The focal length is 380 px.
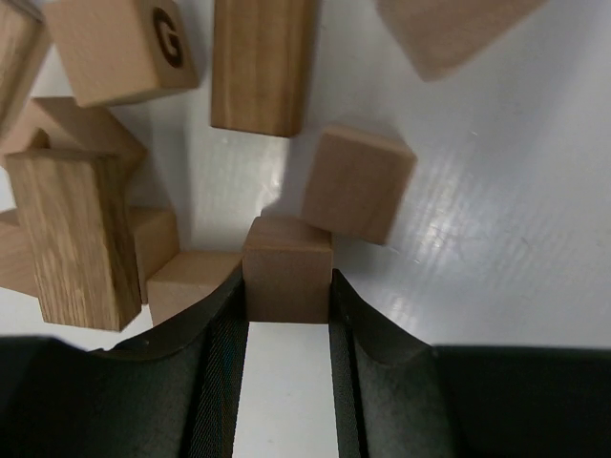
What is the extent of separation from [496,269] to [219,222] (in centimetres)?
11.2

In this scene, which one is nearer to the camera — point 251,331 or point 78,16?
point 78,16

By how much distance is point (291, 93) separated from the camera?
0.120m

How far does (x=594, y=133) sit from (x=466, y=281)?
6.6 cm

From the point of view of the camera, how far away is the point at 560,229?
0.135 metres

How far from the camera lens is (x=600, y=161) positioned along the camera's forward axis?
12.5cm

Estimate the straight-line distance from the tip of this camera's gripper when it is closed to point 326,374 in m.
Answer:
0.057

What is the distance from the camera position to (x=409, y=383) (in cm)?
4.4

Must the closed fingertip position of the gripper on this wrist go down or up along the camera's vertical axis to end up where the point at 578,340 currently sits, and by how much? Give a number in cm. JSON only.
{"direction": "down", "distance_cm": 2.6}

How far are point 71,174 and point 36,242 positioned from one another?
29 millimetres

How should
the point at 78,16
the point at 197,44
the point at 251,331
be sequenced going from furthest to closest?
the point at 251,331 → the point at 197,44 → the point at 78,16

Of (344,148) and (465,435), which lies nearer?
(465,435)

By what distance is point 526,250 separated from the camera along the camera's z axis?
139mm

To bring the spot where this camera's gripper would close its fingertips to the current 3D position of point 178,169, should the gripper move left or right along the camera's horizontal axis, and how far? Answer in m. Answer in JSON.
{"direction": "left", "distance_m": 0.045}

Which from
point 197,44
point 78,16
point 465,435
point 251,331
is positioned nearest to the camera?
point 465,435

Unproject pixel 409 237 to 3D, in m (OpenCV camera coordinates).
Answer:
(0.041, 0.002, 0.145)

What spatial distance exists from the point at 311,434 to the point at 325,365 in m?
0.044

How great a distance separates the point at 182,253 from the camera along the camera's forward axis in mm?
160

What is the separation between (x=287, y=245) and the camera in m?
0.123

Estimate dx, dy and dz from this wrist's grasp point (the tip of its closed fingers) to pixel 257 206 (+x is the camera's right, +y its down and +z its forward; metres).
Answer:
(-0.013, -0.028, 0.002)

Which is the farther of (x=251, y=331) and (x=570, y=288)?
(x=251, y=331)

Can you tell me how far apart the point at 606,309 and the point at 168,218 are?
17.7 centimetres

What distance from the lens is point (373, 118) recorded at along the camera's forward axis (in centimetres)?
13.2

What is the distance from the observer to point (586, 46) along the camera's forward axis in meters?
0.115

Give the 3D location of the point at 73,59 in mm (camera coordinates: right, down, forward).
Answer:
(-70, -52, 112)

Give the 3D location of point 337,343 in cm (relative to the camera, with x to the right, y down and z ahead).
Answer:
(0.9, 3.1, 10.2)
